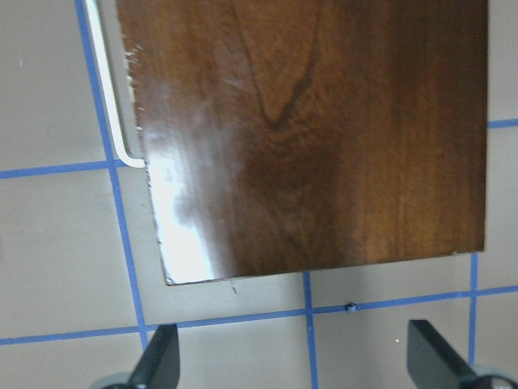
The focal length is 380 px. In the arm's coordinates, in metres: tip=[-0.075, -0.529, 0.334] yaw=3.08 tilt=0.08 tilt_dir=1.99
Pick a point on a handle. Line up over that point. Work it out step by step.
Handle: pixel (95, 28)
Where the gripper would land: (271, 236)
Gap right in the image ≈ -0.198 m
Gap up in the image ≈ 0.205 m
Image right, in the arm's axes = (cos(yaw), sin(yaw)) = (cos(3.08), sin(3.08)) = (-0.998, 0.062)
Image up, in the arm's axes = (-sin(yaw), cos(yaw)) = (-0.062, -0.998)
Move = gap right × image right + gap up × image up = -0.198 × (-0.998, 0.062) + 0.205 × (-0.062, -0.998) = (0.185, -0.217) m
Target = tip + move = (-0.075, -0.529) + (0.185, -0.217) = (0.110, -0.746) m
Length of the move = √(0.185² + (-0.217)²) = 0.285 m
Lined up before the move (within 0.02 m)? 0.285 ≥ 0.02, so no
